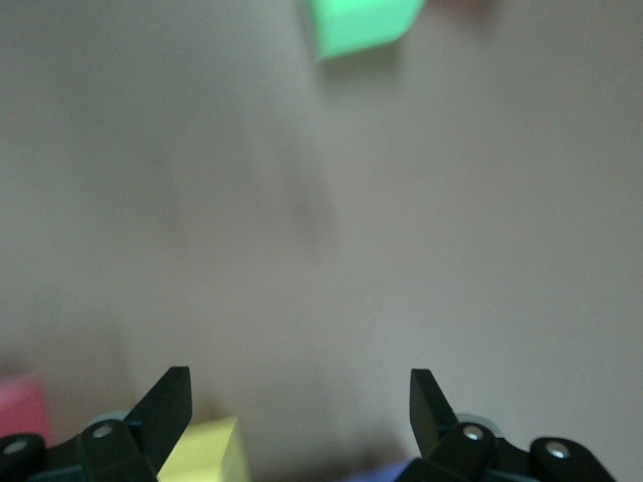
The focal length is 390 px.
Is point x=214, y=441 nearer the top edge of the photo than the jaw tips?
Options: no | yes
no
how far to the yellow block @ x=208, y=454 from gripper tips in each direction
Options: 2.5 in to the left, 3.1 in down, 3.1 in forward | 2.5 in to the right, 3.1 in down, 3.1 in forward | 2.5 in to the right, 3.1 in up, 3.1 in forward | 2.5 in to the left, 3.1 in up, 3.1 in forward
2.5 in to the left, 3.1 in down, 3.1 in forward
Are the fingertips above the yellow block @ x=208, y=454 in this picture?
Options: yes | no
yes
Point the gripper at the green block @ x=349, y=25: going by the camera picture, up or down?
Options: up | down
up
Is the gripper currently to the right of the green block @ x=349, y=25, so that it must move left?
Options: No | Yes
No
